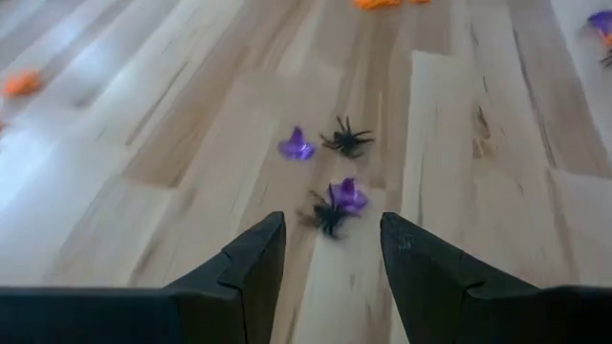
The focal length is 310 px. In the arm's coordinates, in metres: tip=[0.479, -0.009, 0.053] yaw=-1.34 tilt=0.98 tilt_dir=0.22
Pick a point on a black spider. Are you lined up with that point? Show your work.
Black spider: at (330, 219)
Going straight down, the gripper lands at: (327, 281)
Error right in the image ≈ 0.003 m
Error up in the image ≈ 0.034 m
Image right, in the arm's axes = (cos(yaw), sin(yaw)) = (cos(-1.34), sin(-1.34)) = (0.229, -0.973)
Image up, in the arm's axes = (-sin(yaw), cos(yaw)) = (0.973, 0.229)
Move = error right × image right + error up × image up = 0.003 × (0.229, -0.973) + 0.034 × (0.973, 0.229) = (0.034, 0.005) m
Target = tip + move = (0.479, -0.009) + (0.034, 0.005) = (0.513, -0.004) m
Length of the move = √(0.034² + 0.005²) = 0.034 m
Lined up (within 0.02 m)? 0.034 ≥ 0.02, so no
